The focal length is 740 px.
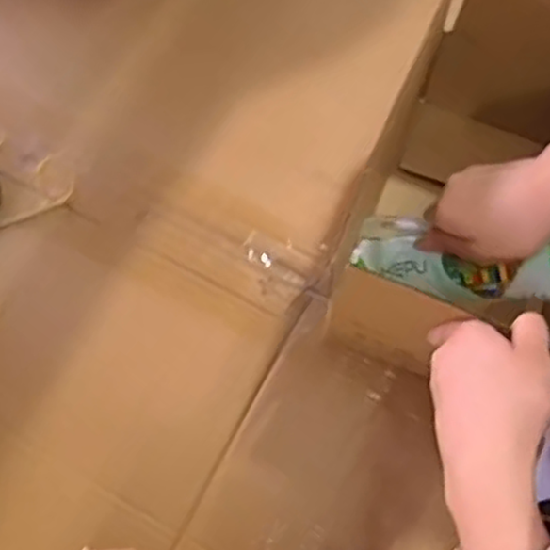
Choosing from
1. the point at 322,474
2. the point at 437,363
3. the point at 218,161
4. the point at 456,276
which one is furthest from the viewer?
the point at 218,161

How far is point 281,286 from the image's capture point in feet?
2.17

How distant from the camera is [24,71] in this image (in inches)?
29.57

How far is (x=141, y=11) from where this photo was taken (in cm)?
76.8

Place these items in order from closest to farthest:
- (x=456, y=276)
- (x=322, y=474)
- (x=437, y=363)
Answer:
(x=437, y=363), (x=456, y=276), (x=322, y=474)

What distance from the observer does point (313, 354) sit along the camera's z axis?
0.64 meters

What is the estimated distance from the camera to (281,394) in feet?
2.06

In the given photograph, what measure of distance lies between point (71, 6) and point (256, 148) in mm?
260

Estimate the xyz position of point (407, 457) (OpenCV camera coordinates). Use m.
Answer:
(0.110, 0.152, 0.612)

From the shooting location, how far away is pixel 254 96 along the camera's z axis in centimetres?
74.3

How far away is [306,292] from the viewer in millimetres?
656

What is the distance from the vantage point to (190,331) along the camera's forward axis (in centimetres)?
64.8

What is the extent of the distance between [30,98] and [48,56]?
0.173 feet

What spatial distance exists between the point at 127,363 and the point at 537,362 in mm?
365

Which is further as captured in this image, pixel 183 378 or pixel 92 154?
pixel 92 154

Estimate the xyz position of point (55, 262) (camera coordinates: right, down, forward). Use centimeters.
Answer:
(-20.3, -1.2, 68.2)

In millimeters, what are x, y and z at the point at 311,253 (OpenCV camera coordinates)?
(33, -19, 671)

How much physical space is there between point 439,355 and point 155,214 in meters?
0.34

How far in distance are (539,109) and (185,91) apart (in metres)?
0.34

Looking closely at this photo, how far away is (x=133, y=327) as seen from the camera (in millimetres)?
656

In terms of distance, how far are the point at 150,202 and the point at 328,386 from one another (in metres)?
0.24

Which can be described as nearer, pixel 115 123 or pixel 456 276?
pixel 456 276

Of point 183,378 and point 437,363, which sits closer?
point 437,363
